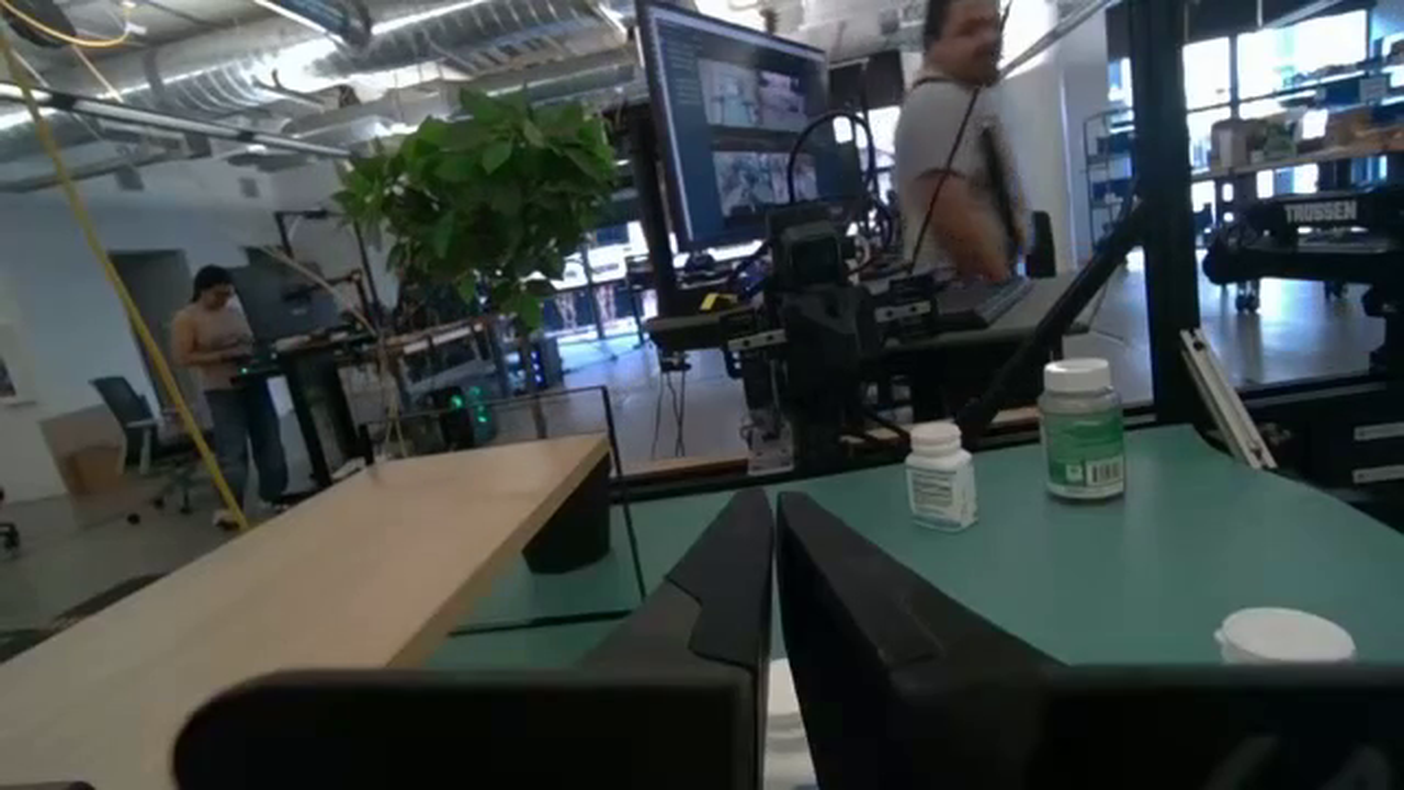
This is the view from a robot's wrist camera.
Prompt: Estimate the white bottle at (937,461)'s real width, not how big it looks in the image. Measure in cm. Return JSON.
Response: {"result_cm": 5.3}

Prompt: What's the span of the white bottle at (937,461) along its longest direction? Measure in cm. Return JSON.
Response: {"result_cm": 9.2}

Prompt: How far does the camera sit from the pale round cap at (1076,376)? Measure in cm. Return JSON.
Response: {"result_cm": 57.9}

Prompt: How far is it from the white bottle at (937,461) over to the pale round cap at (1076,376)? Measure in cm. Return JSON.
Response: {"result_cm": 13.3}

